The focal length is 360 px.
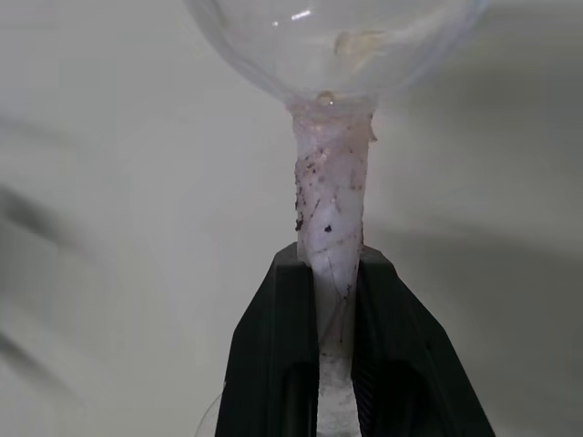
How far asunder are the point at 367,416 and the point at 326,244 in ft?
0.109

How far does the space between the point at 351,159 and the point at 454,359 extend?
0.041 meters

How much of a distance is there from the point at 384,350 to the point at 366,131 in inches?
1.62

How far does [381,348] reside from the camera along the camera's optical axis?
0.061m

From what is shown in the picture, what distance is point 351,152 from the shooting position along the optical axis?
6.9 centimetres

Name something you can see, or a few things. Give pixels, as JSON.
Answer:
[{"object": "glass", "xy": [332, 208]}]

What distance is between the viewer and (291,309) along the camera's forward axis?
6.5 cm

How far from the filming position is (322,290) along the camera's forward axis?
72 millimetres

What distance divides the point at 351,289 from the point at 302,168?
0.026 m

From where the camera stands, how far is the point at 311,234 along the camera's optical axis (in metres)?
0.072

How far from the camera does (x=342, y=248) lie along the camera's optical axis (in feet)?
0.235

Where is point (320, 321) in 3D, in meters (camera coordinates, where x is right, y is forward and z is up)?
(0.007, 0.073, -0.021)

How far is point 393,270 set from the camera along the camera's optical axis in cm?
7.7

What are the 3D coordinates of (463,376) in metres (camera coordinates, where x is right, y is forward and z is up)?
(0.031, 0.062, -0.028)

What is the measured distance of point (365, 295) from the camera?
7.1 centimetres
